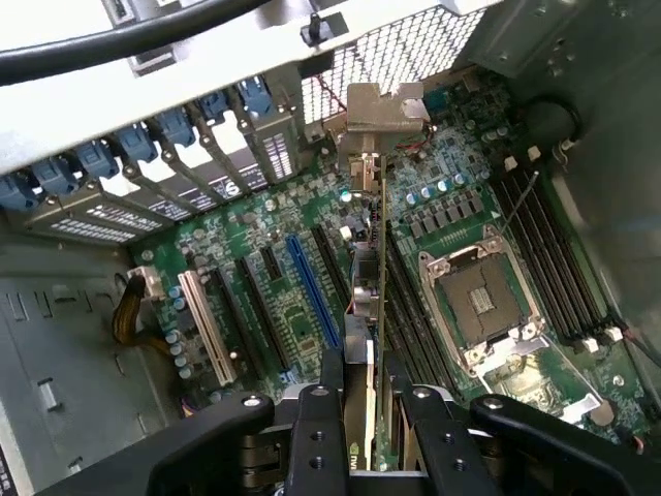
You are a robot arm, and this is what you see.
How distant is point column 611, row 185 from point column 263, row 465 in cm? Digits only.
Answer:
28.0
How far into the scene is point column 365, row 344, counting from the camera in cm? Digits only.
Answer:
14.6
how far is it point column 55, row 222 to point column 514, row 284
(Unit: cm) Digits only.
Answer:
30.6
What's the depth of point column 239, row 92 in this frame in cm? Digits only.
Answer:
19.5
